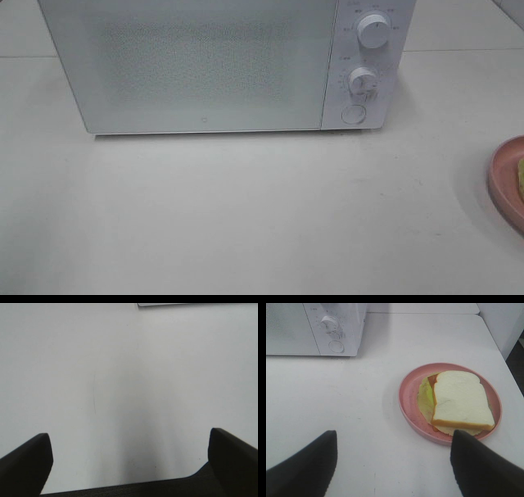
(1) The sandwich @ 459,402 is how far from the camera?
Solution: approx. 38.5 cm
(2) How far away does the surface at 395,343 sit from the point where this was shot?
Solution: approx. 58.8 cm
(3) Is the round pink plate @ 407,400 more in the foreground than the surface at 306,357? True or false?
Solution: true
(4) Camera distance of the surface at 485,357?
Solution: approx. 55.7 cm
(5) I want to know how far the surface at 384,314 is from the camera.
Solution: approx. 69.2 cm
(6) How far is the round pink plate @ 407,400 located from the sandwich @ 459,402?
Solution: approx. 11.1 cm
